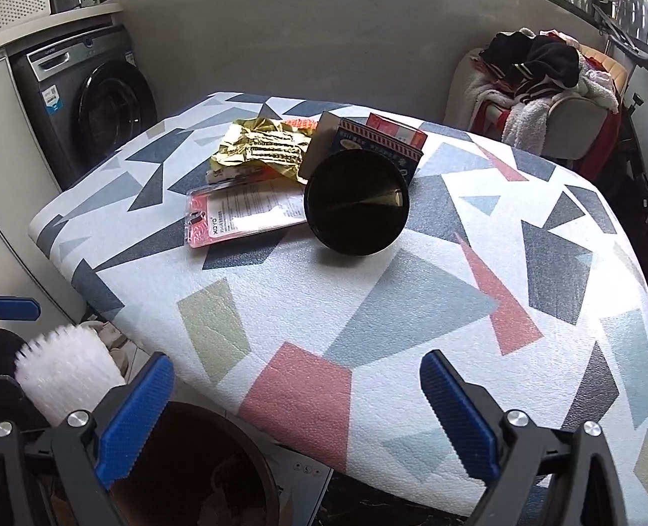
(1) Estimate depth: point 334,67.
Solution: 106.4 cm
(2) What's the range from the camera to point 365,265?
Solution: 27.6 cm
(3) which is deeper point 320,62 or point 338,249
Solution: point 320,62
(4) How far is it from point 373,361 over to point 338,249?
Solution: 10.5 cm
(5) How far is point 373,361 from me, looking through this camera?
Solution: 21.3 cm
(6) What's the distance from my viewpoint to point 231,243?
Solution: 30.1 cm
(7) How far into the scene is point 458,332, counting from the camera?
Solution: 22.5 cm
